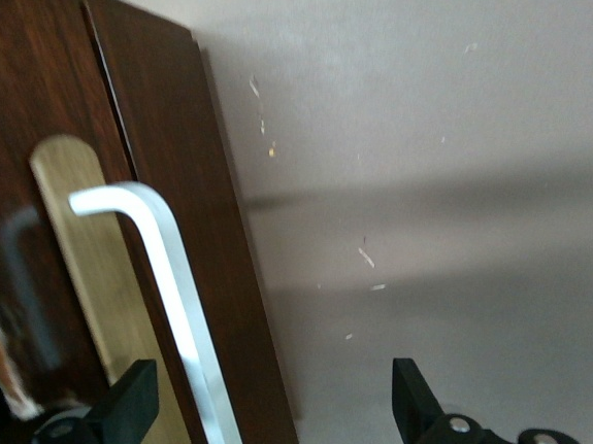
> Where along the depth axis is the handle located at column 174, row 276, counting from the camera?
14.5 centimetres
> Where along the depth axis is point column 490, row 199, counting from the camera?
25.7 centimetres
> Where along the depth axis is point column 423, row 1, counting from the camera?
23.6 centimetres
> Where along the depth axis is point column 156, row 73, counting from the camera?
21.7 centimetres
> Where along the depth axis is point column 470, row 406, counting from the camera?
29.9 centimetres
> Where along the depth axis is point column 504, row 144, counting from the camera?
24.6 centimetres
